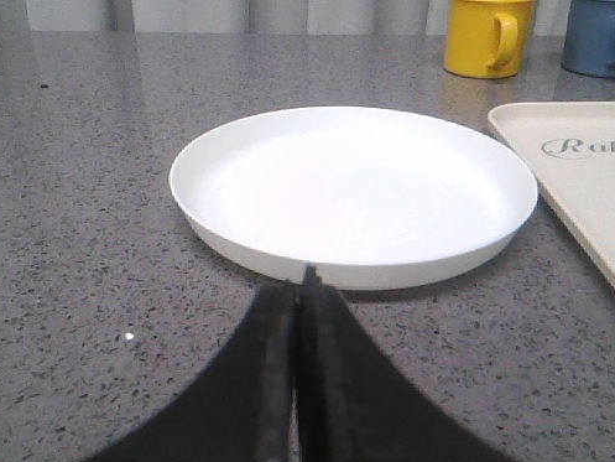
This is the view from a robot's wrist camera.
Q1. As seen in the photo, which lies farther from the camera: the spot at pixel x=553, y=134 or the spot at pixel x=313, y=36?
A1. I'd go with the spot at pixel x=313, y=36.

Q2. As seen in the photo, which lies farther from the camera: the spot at pixel x=238, y=43 or the spot at pixel x=261, y=192?
A2. I'd go with the spot at pixel x=238, y=43.

Q3. As seen in the photo, which lies farther from the camera: the spot at pixel x=541, y=392 or the spot at pixel x=303, y=460?
A3. I'd go with the spot at pixel x=541, y=392.

Q4. What's the distance to the spot at pixel x=6, y=332 from the camera position?
A4. It's about 9 inches away.

Q5. Length of the straight line joining the spot at pixel x=553, y=134 and the spot at pixel x=541, y=392?
A5. About 10 inches apart.

